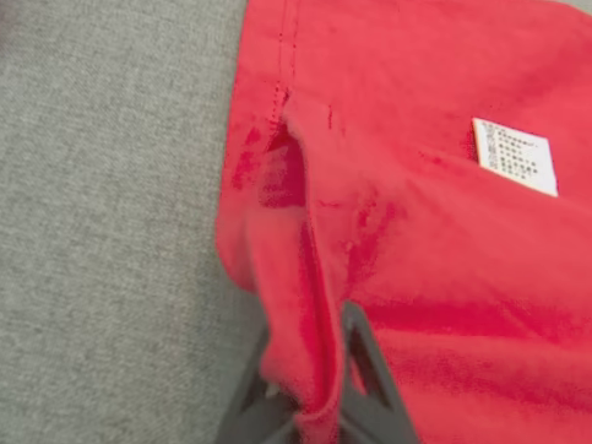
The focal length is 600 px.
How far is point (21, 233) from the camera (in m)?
0.136
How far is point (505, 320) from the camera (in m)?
0.140
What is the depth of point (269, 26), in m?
0.193
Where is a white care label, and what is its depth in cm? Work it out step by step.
Pixel: (512, 151)
Edge pixels: (475, 139), (553, 168)
Span in pixels = sqrt((553 - 475)^2 + (168 - 139)^2) = 83 px
Actual span ≈ 2.7 cm
Depth = focal length * actual span / span in pixels = 600 * 2.7 / 83 = 19.5 cm
